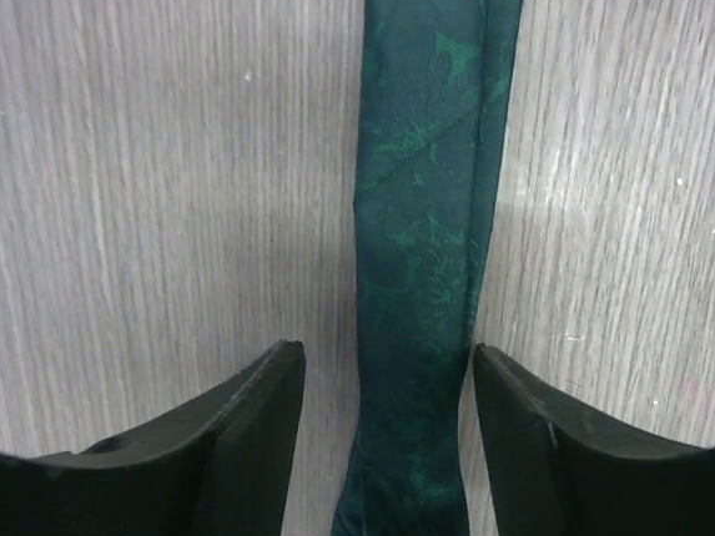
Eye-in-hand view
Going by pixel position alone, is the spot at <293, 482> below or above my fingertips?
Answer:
Below.
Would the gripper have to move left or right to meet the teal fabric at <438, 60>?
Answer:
right
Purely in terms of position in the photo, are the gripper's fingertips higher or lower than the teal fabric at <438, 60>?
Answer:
Lower.
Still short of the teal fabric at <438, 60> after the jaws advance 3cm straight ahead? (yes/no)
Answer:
Yes.
